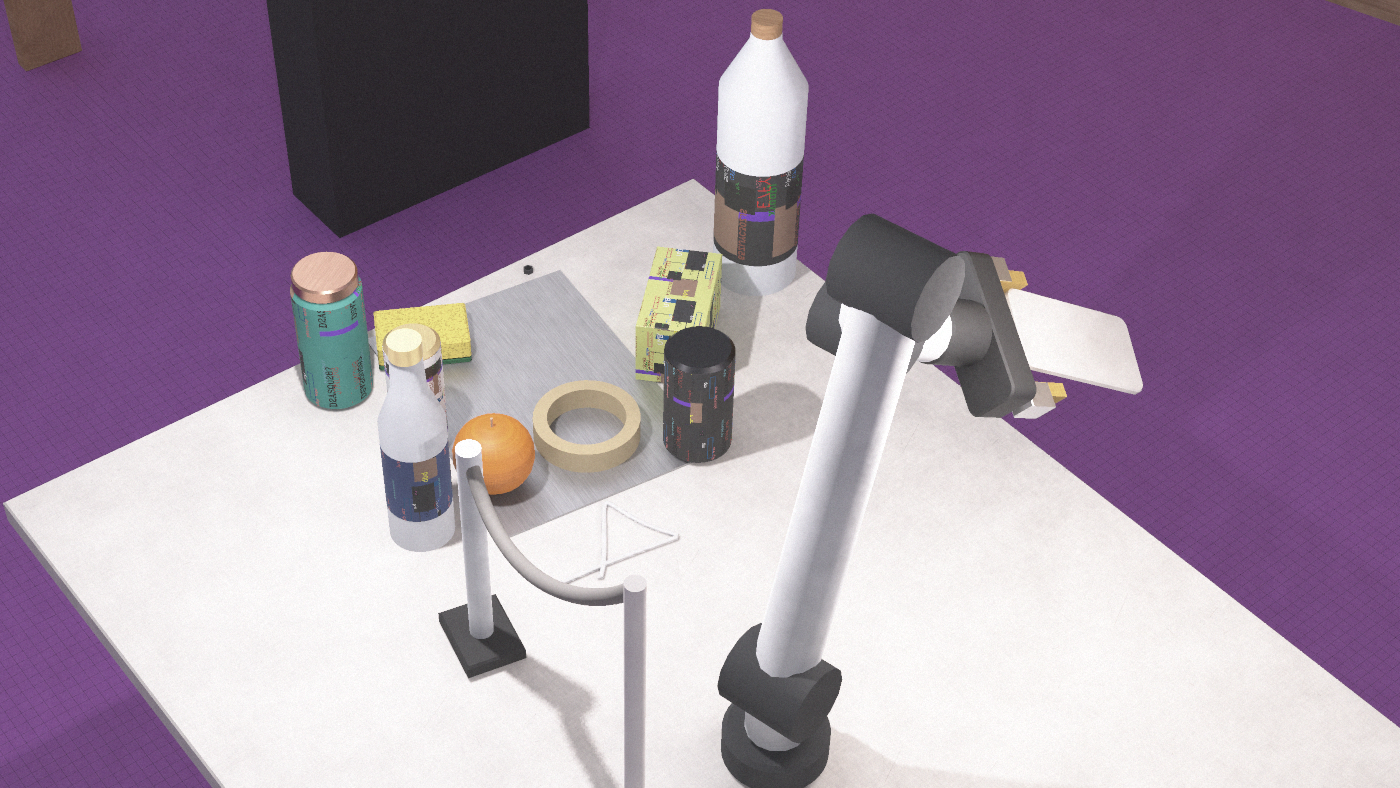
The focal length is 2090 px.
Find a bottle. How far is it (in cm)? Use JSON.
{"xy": [414, 451], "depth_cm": 181.5}
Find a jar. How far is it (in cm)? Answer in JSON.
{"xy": [331, 330], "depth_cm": 196.0}
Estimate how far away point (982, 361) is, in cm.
173.4
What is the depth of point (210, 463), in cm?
197.9
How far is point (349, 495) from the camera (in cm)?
195.3
